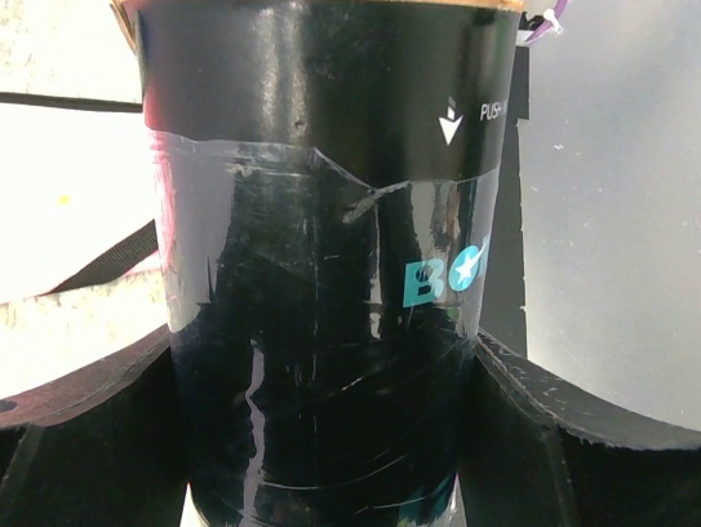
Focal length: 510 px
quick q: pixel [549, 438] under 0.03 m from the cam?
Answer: no
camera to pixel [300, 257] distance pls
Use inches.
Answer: 2.9 in, roughly.
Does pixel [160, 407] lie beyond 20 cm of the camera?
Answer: no
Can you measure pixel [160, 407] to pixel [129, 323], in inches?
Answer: About 11.0 in.
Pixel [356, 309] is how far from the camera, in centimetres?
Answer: It's 7.8 cm away.
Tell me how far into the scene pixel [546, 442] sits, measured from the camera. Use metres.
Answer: 0.068 m or so.
